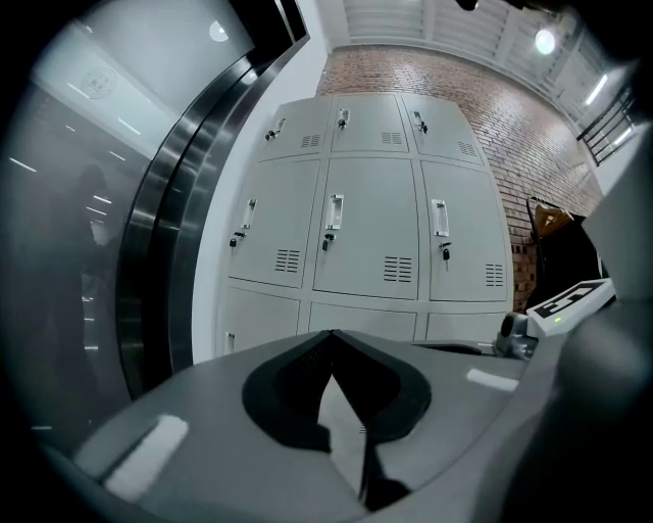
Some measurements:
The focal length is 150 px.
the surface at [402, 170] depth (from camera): 15.5 inches
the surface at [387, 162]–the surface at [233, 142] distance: 21.0 inches
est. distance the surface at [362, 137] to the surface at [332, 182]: 8.6 inches
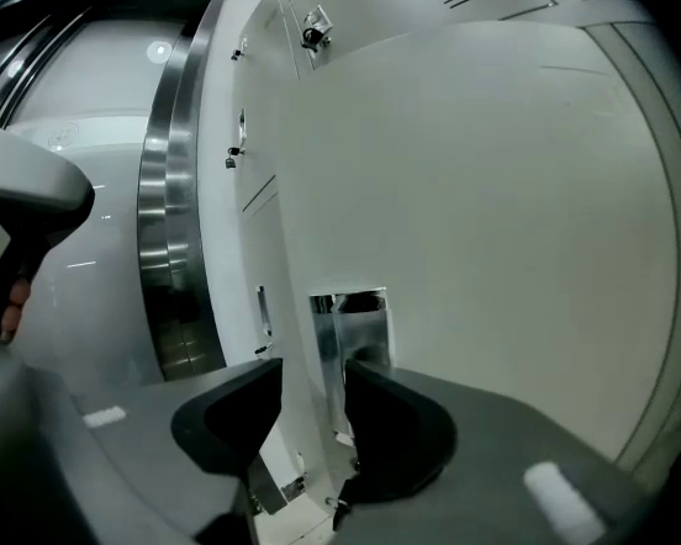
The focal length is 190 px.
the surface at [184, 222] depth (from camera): 12.3 inches
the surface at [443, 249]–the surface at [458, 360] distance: 3.4 inches
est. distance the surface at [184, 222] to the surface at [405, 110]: 17.1 inches
